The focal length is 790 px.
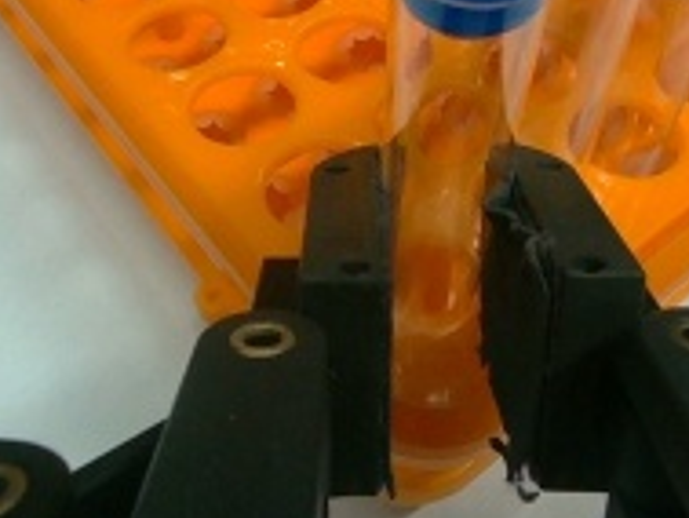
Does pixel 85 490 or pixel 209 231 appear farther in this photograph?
pixel 209 231

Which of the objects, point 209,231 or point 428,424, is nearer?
point 428,424

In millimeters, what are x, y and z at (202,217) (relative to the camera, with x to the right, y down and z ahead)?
(-22, -7, 126)

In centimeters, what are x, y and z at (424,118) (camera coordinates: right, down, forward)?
(0.8, -1.3, 7.5)

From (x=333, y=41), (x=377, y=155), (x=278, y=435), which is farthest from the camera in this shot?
(x=333, y=41)

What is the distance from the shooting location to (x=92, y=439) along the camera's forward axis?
0.510ft

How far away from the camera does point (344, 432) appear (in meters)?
0.084

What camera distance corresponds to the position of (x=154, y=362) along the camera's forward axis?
164 mm

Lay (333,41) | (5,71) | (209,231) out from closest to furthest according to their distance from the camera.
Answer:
(209,231)
(333,41)
(5,71)

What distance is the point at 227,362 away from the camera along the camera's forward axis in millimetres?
70

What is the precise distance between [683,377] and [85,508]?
0.050 meters

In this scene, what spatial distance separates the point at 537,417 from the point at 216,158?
0.228 ft

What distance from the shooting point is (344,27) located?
146mm

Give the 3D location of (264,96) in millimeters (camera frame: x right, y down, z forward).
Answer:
(-14, -29, 140)

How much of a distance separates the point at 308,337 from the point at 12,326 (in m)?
0.117

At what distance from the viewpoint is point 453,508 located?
14.5 centimetres

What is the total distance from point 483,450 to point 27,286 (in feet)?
0.371

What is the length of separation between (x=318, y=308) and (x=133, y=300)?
0.336 ft

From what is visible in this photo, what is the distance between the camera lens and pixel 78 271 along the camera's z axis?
176mm

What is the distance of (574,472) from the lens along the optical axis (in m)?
0.084

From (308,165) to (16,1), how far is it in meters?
0.078

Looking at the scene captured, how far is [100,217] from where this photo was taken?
0.184 m
